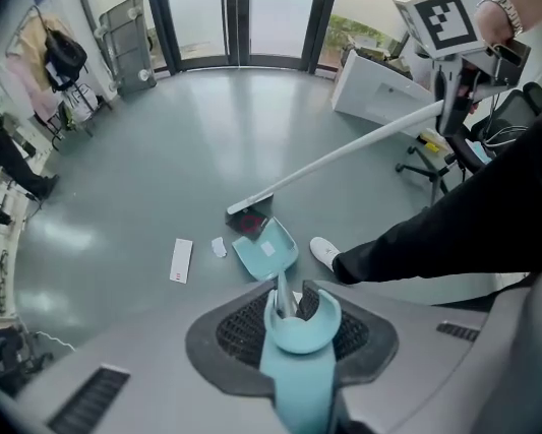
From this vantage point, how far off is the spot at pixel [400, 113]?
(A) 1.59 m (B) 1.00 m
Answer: (B) 1.00 m
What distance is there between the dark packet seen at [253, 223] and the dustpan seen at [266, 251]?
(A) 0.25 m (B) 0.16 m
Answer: (B) 0.16 m
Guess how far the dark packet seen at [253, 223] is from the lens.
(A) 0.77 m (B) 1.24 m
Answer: (A) 0.77 m
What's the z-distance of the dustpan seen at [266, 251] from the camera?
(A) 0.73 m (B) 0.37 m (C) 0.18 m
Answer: (A) 0.73 m
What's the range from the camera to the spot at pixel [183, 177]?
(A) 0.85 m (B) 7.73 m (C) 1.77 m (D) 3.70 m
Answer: (A) 0.85 m
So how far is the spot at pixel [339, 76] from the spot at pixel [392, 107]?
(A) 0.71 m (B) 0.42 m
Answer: (A) 0.71 m
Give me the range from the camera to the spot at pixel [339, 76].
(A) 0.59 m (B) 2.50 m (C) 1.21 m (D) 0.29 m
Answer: (C) 1.21 m
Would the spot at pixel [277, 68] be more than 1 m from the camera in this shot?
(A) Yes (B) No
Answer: (A) Yes
